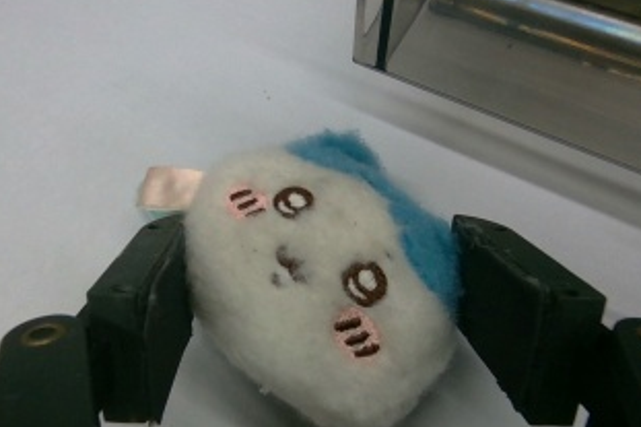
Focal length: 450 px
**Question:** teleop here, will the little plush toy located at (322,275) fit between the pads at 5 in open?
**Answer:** Yep

